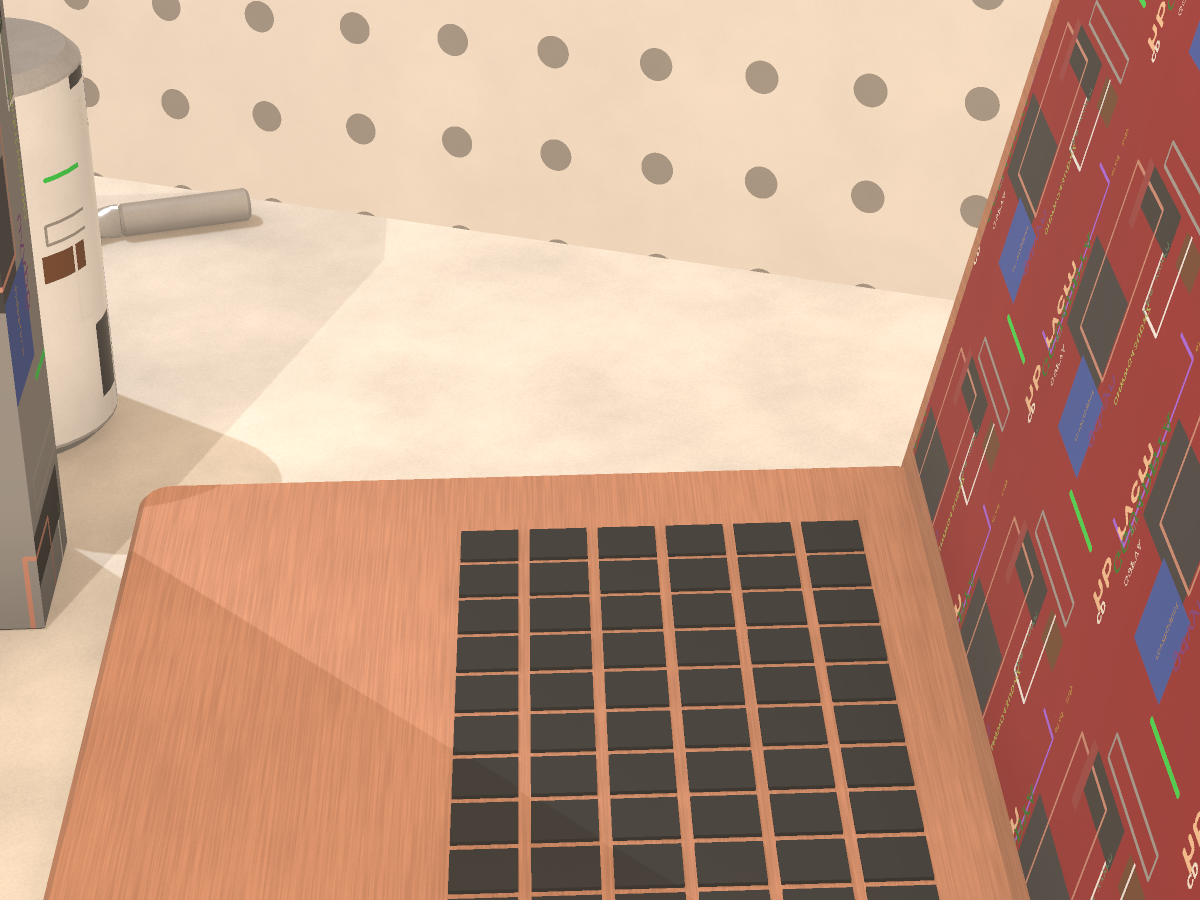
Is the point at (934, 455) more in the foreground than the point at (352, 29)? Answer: Yes
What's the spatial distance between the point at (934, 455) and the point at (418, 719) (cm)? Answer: 17.2 cm
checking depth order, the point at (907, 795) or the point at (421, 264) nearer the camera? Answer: The point at (907, 795)
